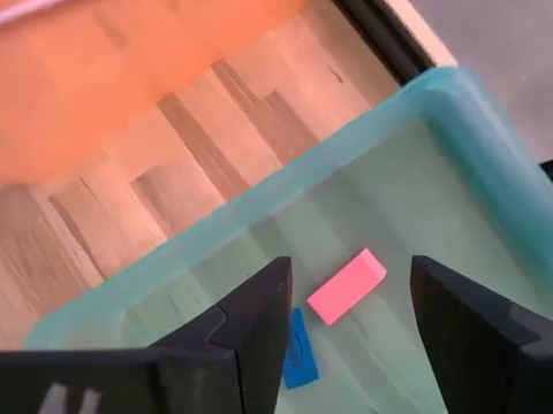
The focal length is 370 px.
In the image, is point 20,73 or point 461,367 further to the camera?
point 20,73

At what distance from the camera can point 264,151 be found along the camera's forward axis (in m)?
0.25

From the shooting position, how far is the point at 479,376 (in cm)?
6.6

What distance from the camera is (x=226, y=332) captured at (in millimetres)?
65

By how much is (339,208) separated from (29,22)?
0.24m

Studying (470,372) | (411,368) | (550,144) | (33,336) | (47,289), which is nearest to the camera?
(470,372)

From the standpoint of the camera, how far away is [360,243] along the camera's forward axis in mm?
240

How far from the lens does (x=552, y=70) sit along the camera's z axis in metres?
1.11

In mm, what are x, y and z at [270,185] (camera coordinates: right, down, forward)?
(-2, -10, 184)

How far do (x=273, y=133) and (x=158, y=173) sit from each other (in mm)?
80

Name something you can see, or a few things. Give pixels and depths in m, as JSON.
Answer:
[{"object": "pink eraser", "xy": [346, 285], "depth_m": 0.231}, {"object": "blue eraser", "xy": [300, 349], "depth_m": 0.223}]

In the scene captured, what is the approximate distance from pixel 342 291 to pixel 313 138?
4.02 inches

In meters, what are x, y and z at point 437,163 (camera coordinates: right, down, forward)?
(0.108, -0.029, 0.240)

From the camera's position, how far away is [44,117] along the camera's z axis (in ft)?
0.87

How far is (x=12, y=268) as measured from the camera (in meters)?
0.25

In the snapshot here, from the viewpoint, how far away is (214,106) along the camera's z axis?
0.844ft

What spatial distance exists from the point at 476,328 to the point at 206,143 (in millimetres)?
216

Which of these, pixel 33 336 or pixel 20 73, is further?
pixel 20 73
